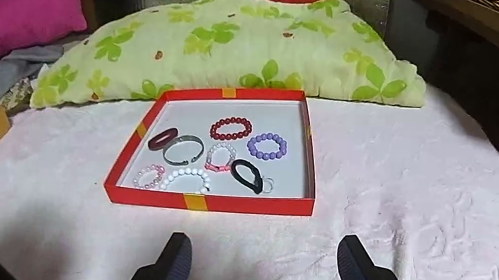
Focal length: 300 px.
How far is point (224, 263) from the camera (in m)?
0.30
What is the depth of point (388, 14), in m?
0.94
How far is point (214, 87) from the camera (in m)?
0.56
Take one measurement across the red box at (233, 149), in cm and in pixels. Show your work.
True size ≈ 28.2 cm
Edge pixels: (125, 145), (312, 153)
Apparent size = √((312 − 125)² + (153 − 145)²) = 187 px
